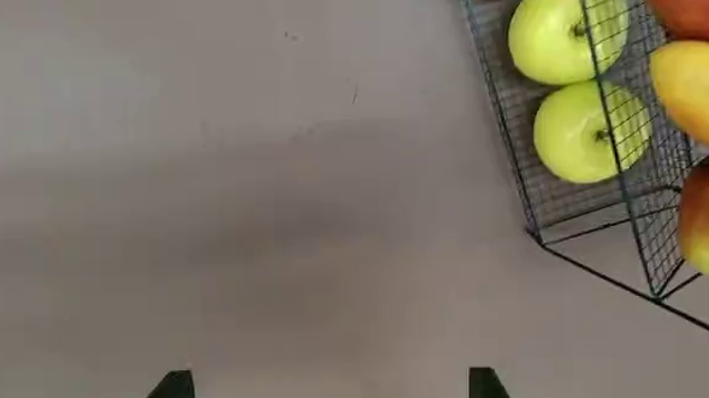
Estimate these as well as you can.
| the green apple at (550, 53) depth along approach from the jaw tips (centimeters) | 31.9 |
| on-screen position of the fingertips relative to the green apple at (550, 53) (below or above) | below |
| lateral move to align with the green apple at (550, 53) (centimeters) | right: 19.2 |
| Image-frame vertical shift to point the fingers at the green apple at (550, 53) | up |
